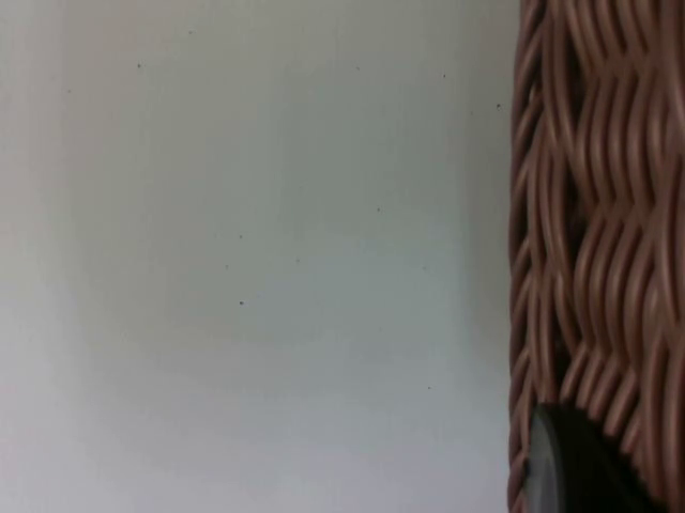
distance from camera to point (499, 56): 27.9 cm.
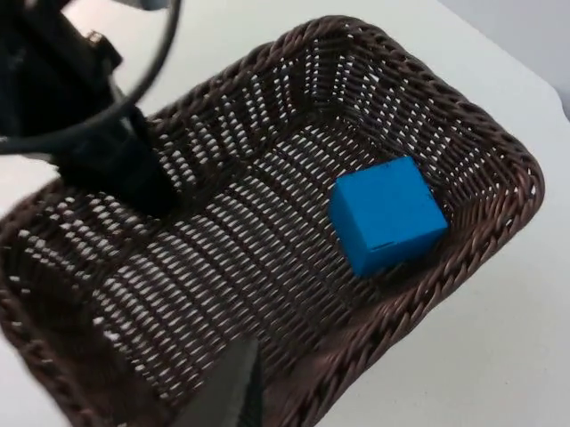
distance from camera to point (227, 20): 66.1 cm.
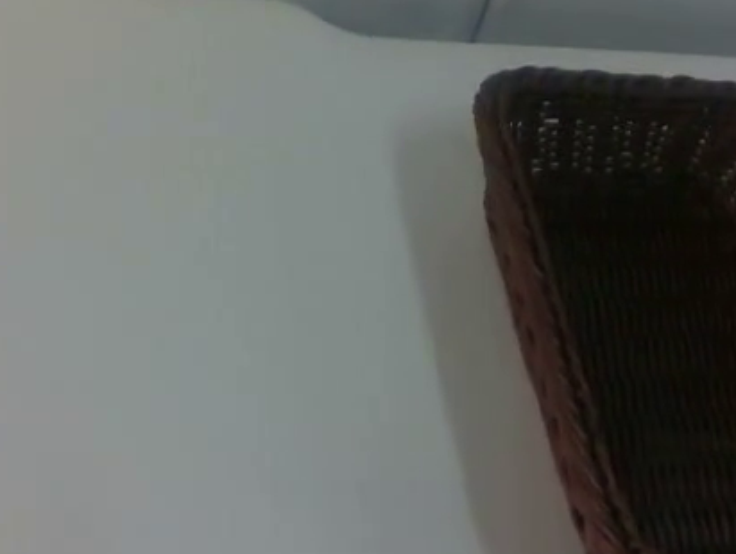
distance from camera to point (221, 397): 48.6 cm.
